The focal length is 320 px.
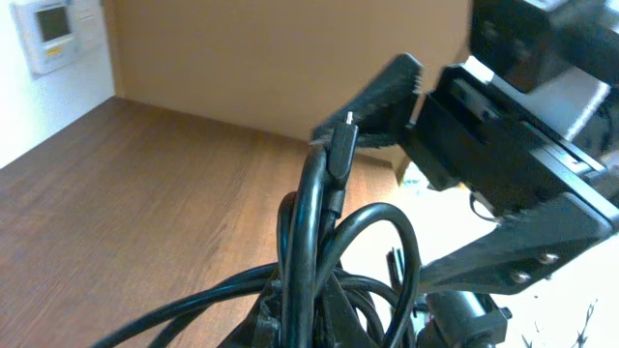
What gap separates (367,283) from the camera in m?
0.132

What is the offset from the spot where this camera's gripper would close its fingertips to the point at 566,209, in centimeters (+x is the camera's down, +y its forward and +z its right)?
(-2.0, 3.1, 10.5)

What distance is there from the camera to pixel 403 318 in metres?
0.129

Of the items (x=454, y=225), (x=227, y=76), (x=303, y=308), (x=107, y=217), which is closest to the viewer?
(x=303, y=308)

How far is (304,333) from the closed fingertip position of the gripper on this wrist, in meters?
0.028

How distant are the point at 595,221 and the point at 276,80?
0.765 m

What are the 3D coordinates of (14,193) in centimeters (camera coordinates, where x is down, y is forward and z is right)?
(3.3, 53.4, -50.7)

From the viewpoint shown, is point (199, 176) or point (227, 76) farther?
point (227, 76)

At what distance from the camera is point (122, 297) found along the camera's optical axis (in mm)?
440

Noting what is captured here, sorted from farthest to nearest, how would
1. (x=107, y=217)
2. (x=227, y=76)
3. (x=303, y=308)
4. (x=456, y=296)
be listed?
1. (x=227, y=76)
2. (x=107, y=217)
3. (x=456, y=296)
4. (x=303, y=308)

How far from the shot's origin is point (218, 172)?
2.303 feet

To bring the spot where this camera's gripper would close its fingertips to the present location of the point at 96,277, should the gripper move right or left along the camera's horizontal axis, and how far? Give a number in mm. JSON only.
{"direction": "left", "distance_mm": 310}

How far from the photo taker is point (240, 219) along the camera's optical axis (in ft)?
1.989

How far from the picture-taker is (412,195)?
80.6 cm

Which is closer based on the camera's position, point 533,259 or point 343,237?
point 343,237

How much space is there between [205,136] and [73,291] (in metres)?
0.457

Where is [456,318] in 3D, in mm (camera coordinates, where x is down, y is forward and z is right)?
(167, 361, 170)

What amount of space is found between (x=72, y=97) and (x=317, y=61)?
22.53 inches

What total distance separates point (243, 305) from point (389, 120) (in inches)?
15.12

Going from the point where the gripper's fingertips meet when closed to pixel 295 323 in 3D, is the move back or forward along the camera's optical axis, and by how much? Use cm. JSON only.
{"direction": "back", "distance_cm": 3.0}

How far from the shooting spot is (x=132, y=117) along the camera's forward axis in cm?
79.9

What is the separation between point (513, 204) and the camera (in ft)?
0.525

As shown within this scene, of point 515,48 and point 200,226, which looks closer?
point 515,48

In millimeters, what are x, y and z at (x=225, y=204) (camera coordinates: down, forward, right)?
(60, 630, -169)

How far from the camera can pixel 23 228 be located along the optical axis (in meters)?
0.488

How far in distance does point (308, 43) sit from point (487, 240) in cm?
71.3

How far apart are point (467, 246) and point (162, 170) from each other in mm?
657
